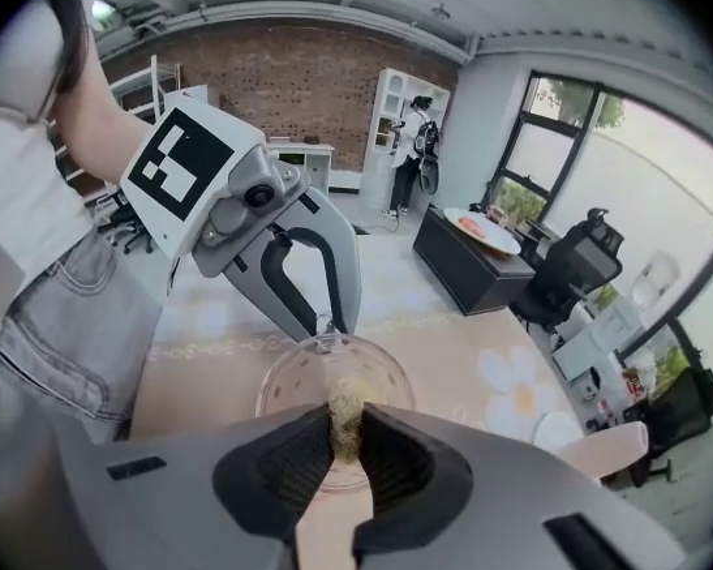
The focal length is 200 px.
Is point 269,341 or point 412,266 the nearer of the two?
point 269,341

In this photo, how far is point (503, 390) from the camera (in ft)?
0.698

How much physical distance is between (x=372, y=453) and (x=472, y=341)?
10.11 inches

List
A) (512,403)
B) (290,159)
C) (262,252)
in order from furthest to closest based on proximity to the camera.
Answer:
(290,159) > (512,403) > (262,252)

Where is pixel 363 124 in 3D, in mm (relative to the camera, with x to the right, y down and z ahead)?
(107, -2279, 2429)

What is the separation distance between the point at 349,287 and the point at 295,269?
0.205m

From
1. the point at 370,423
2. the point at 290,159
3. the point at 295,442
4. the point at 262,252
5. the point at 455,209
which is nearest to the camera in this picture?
the point at 295,442

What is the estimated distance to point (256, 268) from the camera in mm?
130

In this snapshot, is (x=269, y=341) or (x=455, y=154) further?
(x=455, y=154)

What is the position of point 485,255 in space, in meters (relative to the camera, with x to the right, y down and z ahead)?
(0.195, -0.049, 0.271)

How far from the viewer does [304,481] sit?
0.058 m

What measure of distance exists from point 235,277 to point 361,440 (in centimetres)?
13.6

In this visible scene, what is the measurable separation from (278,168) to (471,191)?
10.281 ft

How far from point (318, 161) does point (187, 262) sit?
2711mm

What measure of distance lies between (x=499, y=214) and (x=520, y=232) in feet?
4.585

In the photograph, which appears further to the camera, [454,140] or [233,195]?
[454,140]

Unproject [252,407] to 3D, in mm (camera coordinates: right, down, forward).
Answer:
(-103, 119, 157)

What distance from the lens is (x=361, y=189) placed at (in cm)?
300.8

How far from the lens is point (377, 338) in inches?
9.69

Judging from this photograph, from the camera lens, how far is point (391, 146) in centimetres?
254.8

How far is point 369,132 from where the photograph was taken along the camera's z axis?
2.507 meters

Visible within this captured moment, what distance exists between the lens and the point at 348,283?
139mm

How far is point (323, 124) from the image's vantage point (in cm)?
231.6
